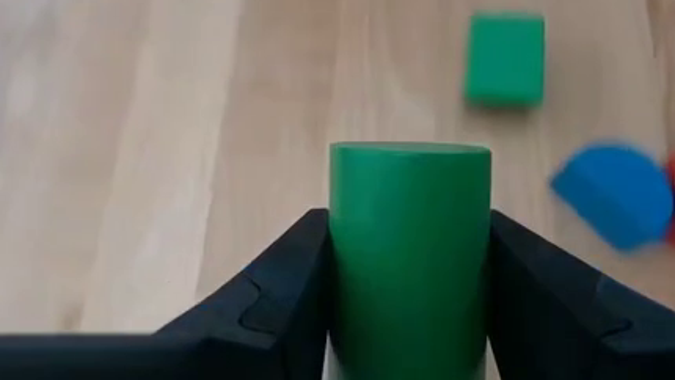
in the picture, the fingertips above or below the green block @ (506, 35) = below
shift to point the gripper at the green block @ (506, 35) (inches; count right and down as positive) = (+2.0, -1.2)
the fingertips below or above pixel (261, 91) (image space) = below
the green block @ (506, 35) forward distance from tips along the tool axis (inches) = 4.4
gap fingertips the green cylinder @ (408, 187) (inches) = 1.3
